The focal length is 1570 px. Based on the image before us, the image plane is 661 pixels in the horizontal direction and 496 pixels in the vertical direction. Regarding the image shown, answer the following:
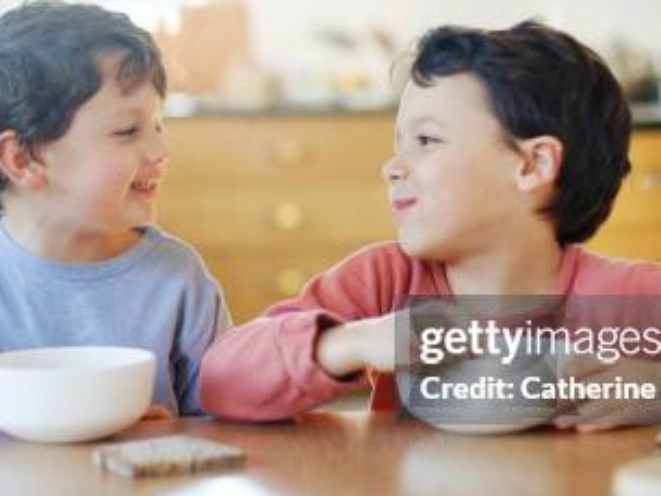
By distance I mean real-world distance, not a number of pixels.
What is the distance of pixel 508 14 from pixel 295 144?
38.0 inches

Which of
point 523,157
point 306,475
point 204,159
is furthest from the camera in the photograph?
point 204,159

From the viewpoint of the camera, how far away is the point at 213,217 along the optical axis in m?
3.93

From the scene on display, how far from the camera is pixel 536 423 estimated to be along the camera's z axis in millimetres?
1142

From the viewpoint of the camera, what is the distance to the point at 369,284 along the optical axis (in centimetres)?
142

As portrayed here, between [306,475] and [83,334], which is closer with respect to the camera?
[306,475]

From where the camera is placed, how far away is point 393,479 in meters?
1.00

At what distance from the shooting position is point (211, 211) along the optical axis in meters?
3.93

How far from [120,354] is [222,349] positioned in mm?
94

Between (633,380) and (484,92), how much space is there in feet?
1.13

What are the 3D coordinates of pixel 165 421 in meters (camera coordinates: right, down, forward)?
(-0.13, 0.13, 1.23)

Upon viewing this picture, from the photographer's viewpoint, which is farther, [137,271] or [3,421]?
[137,271]

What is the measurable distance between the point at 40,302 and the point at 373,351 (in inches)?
17.5

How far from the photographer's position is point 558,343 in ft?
3.94

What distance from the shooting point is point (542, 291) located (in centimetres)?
144

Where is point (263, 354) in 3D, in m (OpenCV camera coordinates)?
(-0.05, 0.08, 1.22)

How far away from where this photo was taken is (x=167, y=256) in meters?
1.55

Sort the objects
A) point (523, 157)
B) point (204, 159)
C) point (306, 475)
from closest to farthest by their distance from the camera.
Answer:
point (306, 475)
point (523, 157)
point (204, 159)

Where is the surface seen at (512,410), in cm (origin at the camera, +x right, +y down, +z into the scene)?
(13, 12, 114)

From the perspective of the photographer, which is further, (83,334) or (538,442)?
(83,334)

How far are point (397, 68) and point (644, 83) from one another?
8.56ft

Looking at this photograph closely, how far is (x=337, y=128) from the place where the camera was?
12.9 feet

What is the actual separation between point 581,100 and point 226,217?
99.6 inches
